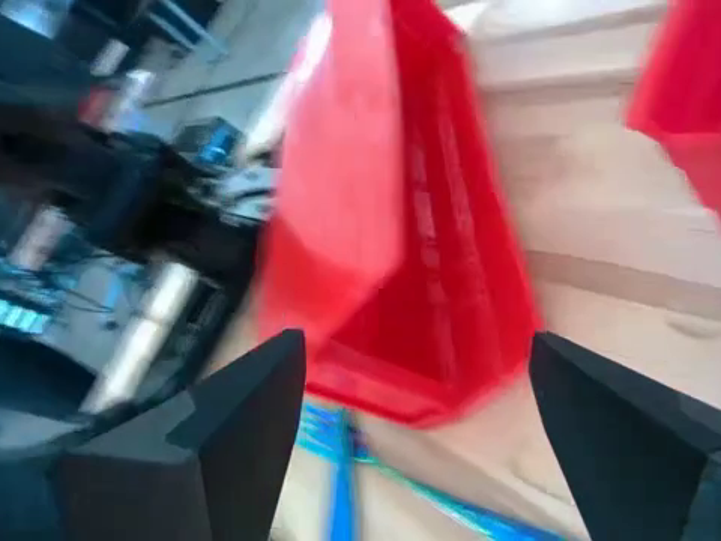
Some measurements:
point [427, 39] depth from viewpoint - 0.363 metres
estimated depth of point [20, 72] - 0.164 metres
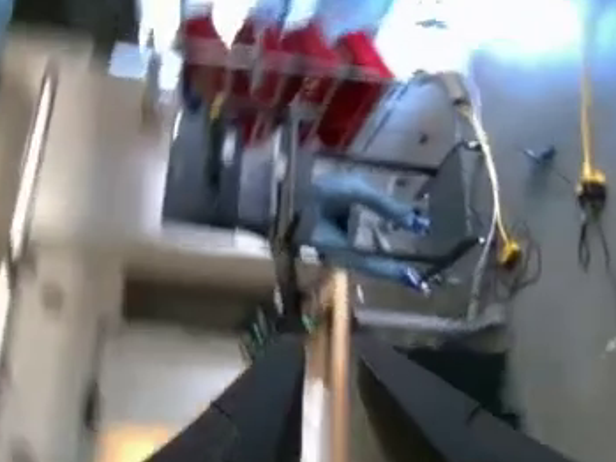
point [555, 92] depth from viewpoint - 2.377 metres
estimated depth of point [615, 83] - 2.037 metres
